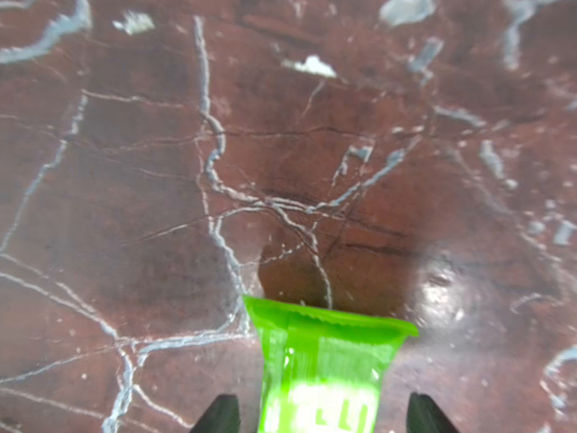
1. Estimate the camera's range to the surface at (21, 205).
It's 118 millimetres away.
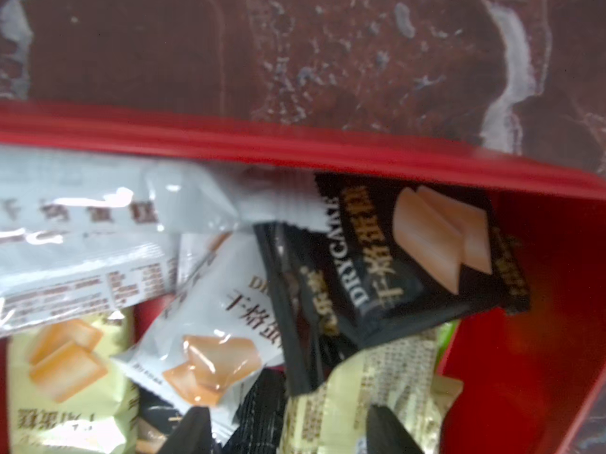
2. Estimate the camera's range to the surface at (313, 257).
It's 78 millimetres away.
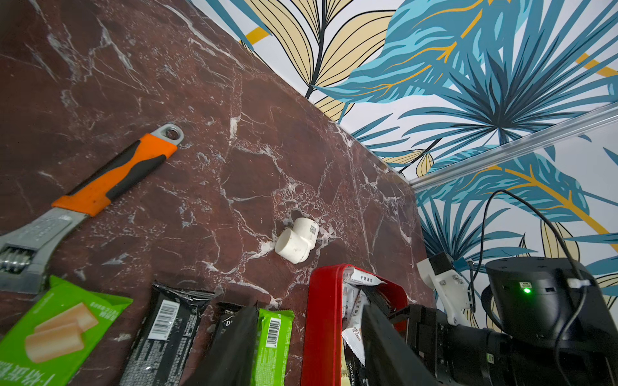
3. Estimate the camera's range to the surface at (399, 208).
It's 628 millimetres away.
